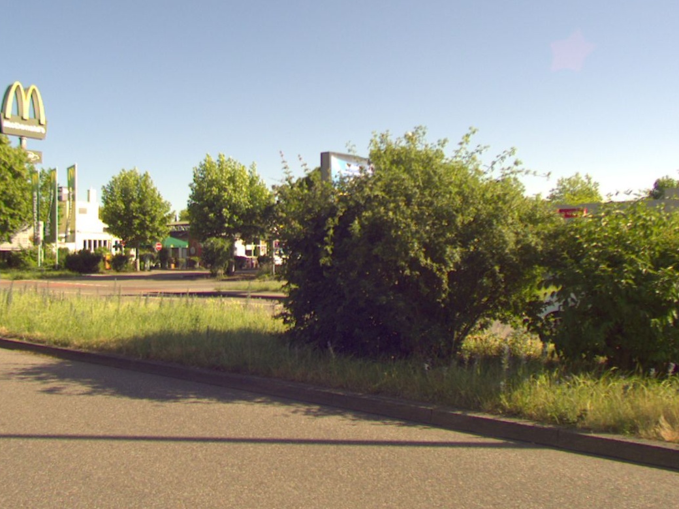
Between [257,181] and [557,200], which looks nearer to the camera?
[557,200]

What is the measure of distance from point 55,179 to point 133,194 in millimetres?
11353

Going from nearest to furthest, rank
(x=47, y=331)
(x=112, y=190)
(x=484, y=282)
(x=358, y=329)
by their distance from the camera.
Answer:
(x=484, y=282)
(x=358, y=329)
(x=47, y=331)
(x=112, y=190)

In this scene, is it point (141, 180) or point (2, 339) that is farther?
point (141, 180)

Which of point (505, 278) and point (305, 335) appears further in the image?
point (305, 335)

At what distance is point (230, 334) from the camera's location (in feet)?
28.3

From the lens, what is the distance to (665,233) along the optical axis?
608 cm

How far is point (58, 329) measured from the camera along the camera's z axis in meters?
9.59

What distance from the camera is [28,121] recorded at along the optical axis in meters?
67.5

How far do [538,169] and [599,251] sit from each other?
0.91 meters

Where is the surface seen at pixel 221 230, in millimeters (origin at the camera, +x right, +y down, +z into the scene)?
(-7865, -1589, 42684)

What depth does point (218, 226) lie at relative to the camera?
42562 mm

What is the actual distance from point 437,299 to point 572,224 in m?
1.68

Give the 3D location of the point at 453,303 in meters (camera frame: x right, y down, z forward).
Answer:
(1.24, 0.53, 7.49)

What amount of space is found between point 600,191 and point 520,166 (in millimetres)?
885

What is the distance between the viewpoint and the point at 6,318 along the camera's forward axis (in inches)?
430

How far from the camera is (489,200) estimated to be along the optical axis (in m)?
6.79

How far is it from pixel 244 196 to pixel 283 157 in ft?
118

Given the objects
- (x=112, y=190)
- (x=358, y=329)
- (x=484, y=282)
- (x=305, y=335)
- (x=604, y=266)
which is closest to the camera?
(x=604, y=266)

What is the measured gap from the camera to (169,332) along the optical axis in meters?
8.67

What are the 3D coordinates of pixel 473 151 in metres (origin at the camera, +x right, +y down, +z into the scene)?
(1.61, -1.23, 8.26)

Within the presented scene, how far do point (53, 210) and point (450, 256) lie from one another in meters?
56.3

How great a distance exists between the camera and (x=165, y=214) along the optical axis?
50.8 meters
